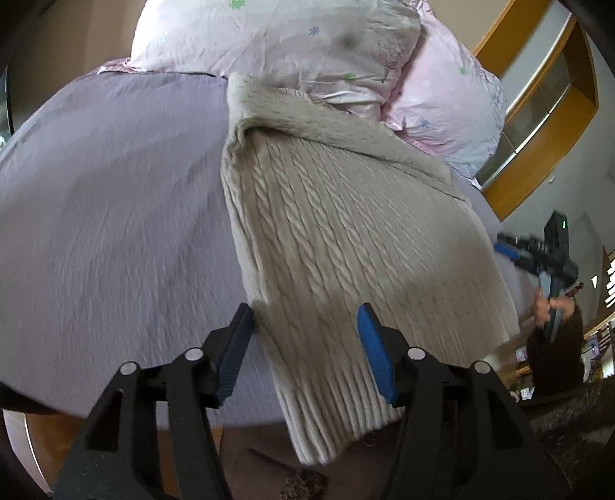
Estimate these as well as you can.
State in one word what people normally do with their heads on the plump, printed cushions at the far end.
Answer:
Sleep
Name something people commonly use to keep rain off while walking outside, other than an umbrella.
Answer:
A raincoat
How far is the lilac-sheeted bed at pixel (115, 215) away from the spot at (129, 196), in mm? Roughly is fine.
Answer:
21 millimeters
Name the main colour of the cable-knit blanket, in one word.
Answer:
Beige
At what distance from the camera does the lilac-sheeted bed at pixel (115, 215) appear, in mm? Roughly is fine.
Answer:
126 millimeters
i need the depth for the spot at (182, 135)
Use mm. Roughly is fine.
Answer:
199 millimeters
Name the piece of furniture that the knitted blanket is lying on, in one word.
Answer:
Bed
